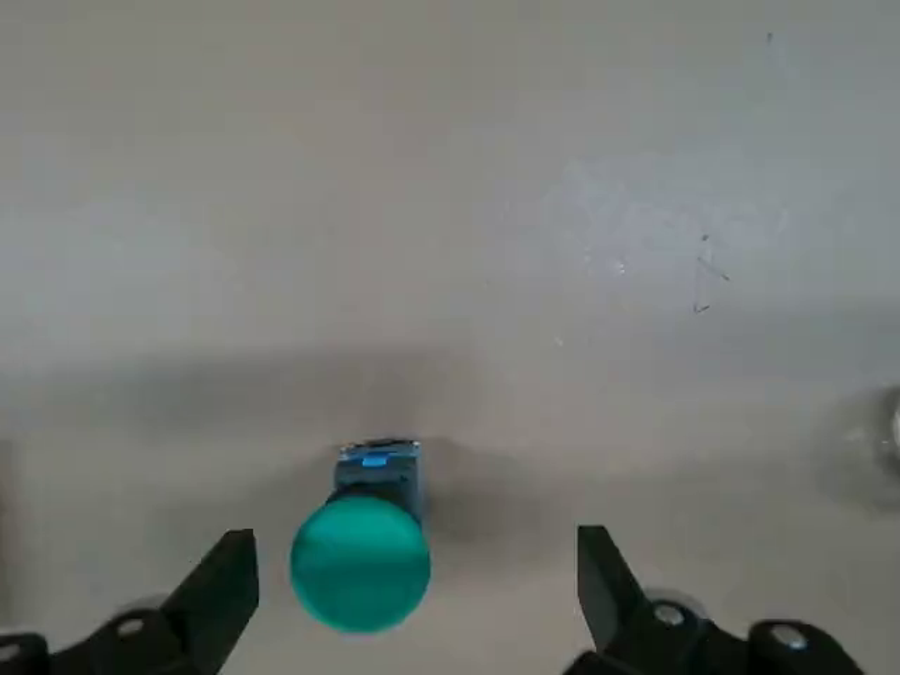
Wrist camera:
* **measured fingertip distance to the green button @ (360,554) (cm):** 1.8
